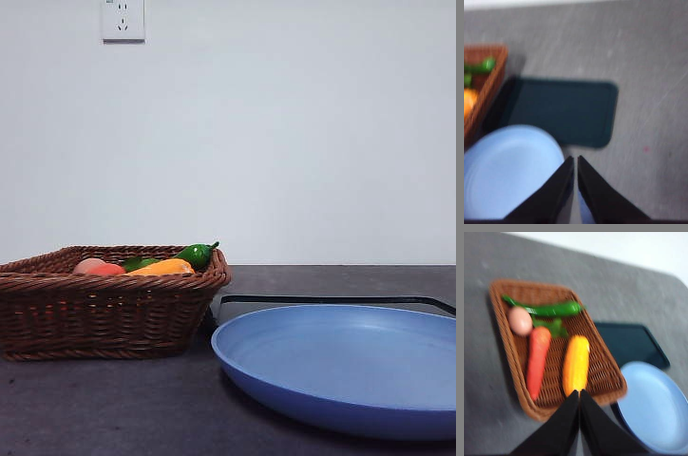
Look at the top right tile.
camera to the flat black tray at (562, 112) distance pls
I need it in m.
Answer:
About 0.428 m from the camera.
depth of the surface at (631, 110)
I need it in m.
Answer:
Its depth is about 0.412 m.
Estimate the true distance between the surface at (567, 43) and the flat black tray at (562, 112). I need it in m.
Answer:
I get 0.230 m.
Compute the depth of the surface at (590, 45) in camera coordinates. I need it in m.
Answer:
Somewhere near 0.544 m.
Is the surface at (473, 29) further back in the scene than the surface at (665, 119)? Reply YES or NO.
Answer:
YES
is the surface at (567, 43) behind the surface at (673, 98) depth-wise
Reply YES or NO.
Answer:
YES
